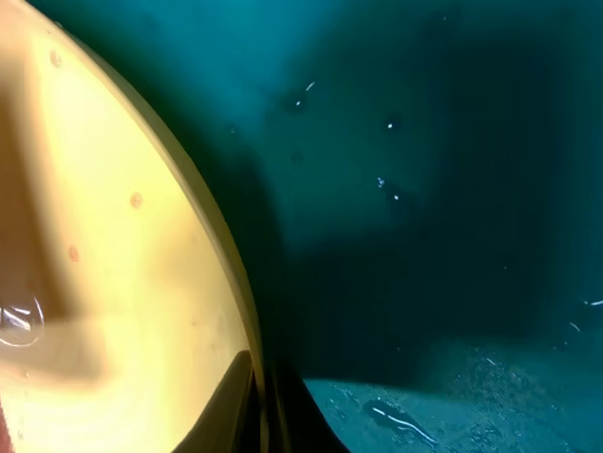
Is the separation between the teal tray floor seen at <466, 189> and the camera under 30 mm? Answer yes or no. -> no
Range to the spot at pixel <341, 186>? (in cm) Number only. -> 8.2
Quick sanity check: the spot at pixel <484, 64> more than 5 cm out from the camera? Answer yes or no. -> yes
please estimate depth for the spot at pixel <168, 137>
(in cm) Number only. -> 8.8
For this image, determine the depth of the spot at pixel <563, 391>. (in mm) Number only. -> 82
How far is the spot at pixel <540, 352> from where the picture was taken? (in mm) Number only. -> 81
